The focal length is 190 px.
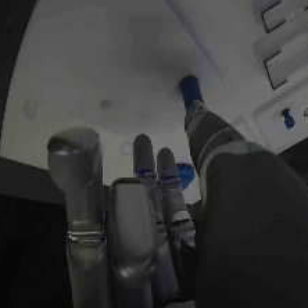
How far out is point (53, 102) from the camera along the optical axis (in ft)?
0.491

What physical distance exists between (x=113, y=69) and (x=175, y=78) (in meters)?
0.051

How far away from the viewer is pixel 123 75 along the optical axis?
0.146 meters

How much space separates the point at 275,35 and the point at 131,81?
121 mm

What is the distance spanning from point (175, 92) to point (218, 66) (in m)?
0.045

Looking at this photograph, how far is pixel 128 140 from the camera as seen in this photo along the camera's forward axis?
8.76 inches

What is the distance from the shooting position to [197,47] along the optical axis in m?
0.135

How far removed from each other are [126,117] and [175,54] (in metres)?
0.067

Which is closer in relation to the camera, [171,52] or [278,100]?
[171,52]

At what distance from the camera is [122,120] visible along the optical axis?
18.1cm

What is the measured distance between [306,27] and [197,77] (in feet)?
0.332

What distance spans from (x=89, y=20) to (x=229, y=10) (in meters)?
0.099

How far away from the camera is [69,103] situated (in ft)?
0.508

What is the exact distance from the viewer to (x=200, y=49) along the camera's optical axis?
136 mm

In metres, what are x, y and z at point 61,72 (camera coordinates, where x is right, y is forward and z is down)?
(-0.071, 0.133, -0.049)

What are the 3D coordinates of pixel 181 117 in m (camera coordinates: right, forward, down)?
(0.027, 0.191, -0.031)

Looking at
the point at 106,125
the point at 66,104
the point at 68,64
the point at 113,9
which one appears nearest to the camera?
the point at 113,9

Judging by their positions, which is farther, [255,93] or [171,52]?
[255,93]

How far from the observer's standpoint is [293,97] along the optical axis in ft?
0.605

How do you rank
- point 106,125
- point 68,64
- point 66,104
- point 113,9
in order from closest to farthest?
1. point 113,9
2. point 68,64
3. point 66,104
4. point 106,125

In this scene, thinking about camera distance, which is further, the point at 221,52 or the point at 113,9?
the point at 221,52

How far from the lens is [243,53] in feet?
0.495

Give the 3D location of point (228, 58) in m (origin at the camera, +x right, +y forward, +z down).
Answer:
(0.063, 0.155, -0.072)
